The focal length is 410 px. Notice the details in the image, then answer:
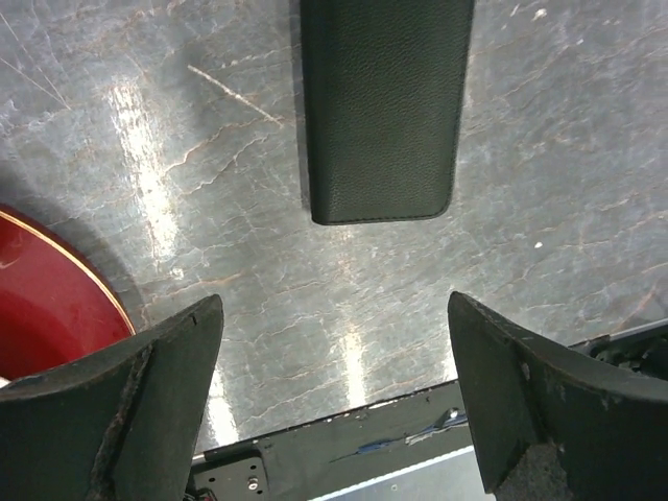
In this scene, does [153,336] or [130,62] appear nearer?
[153,336]

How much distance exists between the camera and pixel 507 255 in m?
0.395

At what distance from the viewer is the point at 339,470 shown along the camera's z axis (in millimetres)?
455

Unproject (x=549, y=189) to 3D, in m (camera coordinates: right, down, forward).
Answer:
(0.193, -0.058, 0.376)

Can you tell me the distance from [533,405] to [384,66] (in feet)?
0.773

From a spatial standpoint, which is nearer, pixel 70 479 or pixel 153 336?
pixel 70 479

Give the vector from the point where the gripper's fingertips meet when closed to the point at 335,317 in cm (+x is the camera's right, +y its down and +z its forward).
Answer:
(-0.2, 4.0, 21.8)

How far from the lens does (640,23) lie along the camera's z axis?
329mm

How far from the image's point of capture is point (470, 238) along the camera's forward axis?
373mm

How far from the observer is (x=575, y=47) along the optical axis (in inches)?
12.68

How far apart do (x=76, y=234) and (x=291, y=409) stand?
0.246 meters

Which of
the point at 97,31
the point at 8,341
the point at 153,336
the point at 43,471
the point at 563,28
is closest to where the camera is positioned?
the point at 43,471

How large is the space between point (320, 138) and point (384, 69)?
2.38 inches

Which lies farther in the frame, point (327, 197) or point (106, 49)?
point (327, 197)

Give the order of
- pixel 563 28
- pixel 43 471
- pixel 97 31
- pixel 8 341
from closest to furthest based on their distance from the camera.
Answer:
pixel 43 471, pixel 97 31, pixel 8 341, pixel 563 28

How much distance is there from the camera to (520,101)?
0.328 meters

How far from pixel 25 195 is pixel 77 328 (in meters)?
0.100

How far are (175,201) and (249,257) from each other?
0.224 feet

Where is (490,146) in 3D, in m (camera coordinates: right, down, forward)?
(0.124, -0.087, 0.338)

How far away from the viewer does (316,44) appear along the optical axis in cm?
25.1

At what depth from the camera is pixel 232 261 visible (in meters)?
0.315

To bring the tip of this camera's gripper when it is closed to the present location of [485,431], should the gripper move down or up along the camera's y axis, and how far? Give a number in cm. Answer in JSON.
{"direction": "down", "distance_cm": 3.1}

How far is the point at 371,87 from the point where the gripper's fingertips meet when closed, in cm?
17.5

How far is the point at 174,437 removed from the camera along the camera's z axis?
0.105m

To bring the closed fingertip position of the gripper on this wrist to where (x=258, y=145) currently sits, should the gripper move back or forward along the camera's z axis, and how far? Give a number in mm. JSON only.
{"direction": "forward", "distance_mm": 134}

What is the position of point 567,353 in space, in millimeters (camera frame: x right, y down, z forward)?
(51, 23, 92)

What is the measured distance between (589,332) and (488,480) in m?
0.459
